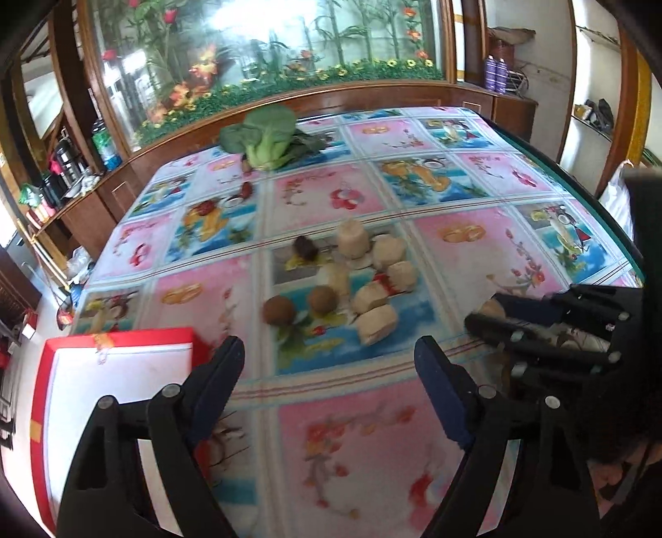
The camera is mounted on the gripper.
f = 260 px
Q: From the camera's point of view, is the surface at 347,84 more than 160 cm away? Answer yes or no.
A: no
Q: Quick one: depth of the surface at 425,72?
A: 96.0 cm
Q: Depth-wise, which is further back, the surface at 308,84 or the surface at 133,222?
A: the surface at 308,84
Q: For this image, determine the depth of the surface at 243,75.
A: 89.7 cm
